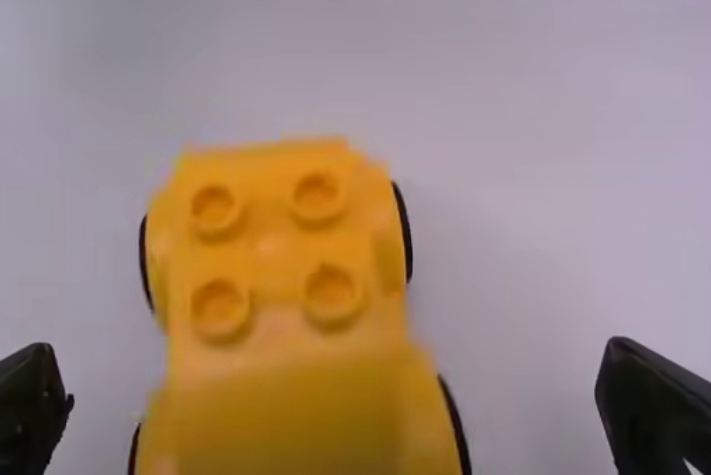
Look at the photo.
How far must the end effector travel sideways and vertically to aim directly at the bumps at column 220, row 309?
left 17 mm / up 18 mm

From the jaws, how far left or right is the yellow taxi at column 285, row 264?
left 7 mm

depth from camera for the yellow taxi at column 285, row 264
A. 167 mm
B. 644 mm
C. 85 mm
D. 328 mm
C

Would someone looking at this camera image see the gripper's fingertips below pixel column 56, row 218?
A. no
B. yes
B

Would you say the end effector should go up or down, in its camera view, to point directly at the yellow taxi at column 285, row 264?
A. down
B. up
B

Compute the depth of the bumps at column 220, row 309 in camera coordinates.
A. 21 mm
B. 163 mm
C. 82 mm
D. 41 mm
C

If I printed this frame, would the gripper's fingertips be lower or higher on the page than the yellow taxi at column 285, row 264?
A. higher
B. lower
B

